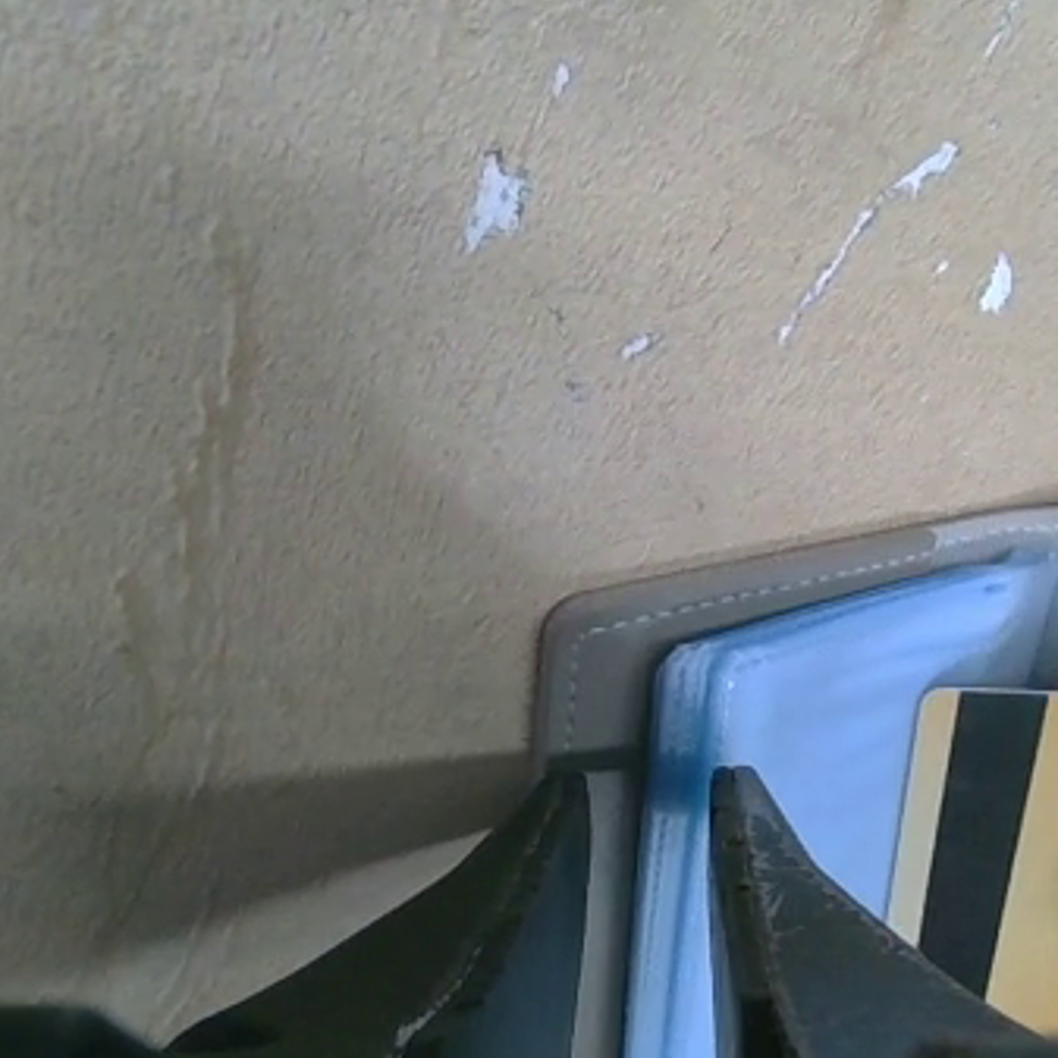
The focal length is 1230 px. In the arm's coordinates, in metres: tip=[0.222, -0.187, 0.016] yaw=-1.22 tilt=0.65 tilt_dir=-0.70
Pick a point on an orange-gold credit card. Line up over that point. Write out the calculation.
Orange-gold credit card: at (1028, 783)
Where the gripper would land: (624, 771)
Gap right in the picture: about 0.063 m
Gap up in the picture: about -0.022 m
Picture right, in the arm's axes = (cos(yaw), sin(yaw)) = (cos(-1.22), sin(-1.22)) = (0.344, -0.939)
Picture up, in the arm's axes = (-sin(yaw), cos(yaw)) = (0.939, 0.344)
Move = gap right * picture right + gap up * picture up = 0.063 * (0.344, -0.939) + (-0.022) * (0.939, 0.344) = (0.001, -0.067) m
Goal = tip + move = (0.222, -0.187) + (0.001, -0.067) = (0.223, -0.254) m
Length of the move = sqrt(0.001^2 + (-0.067)^2) = 0.067 m
Lined up to begin with (within 0.02 m)? 0.067 >= 0.02, so no
